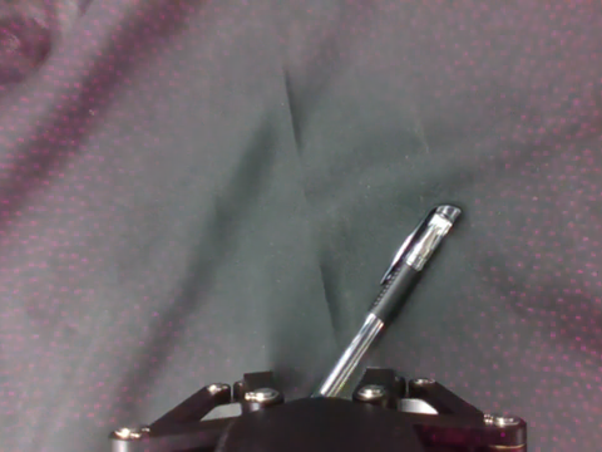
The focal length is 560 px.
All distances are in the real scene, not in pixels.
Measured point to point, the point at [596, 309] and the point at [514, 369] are 4.8 centimeters apart.
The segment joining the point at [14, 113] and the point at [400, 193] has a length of 19.8 centimeters.
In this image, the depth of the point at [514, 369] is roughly 26.3 centimeters.
